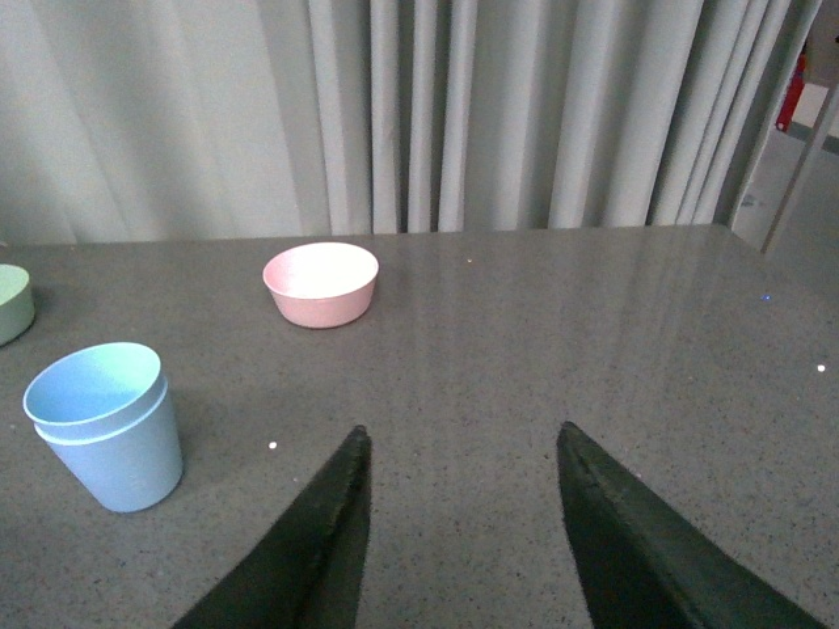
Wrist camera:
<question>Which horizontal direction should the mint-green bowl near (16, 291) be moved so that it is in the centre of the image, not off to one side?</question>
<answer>Right</answer>
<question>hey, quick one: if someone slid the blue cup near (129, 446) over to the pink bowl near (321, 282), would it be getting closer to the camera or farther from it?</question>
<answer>Farther</answer>
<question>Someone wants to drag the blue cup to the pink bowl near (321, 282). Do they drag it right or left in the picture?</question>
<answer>Right</answer>
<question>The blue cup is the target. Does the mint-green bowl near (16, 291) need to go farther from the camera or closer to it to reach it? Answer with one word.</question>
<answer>Closer</answer>
